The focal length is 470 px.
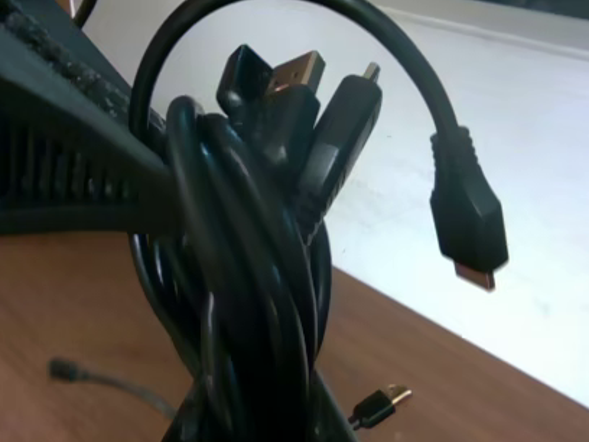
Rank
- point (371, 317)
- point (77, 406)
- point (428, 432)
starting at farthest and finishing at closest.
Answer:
point (371, 317)
point (428, 432)
point (77, 406)

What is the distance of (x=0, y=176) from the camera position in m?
0.127

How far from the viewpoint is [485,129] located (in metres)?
0.527

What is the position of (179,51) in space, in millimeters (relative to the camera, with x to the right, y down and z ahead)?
(-194, -286, 783)

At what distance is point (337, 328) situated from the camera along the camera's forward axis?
62.1 centimetres

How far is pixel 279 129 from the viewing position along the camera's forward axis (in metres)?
0.112

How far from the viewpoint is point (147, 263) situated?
13.3 centimetres

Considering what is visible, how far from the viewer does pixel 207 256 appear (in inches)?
3.28

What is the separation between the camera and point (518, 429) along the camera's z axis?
1.719ft

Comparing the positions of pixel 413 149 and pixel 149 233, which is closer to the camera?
pixel 149 233

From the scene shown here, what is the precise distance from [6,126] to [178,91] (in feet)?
2.440

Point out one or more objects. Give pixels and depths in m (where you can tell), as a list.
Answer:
- small plug (468, 228): 0.131 m
- cables (249, 257)

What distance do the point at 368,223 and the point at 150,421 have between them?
378 millimetres

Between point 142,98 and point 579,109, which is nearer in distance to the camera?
point 142,98

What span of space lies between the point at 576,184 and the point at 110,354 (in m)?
0.539

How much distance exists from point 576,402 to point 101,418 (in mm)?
543

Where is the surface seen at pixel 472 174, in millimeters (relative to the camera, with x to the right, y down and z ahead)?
(47, -12, 127)

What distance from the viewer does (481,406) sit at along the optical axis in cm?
54.4
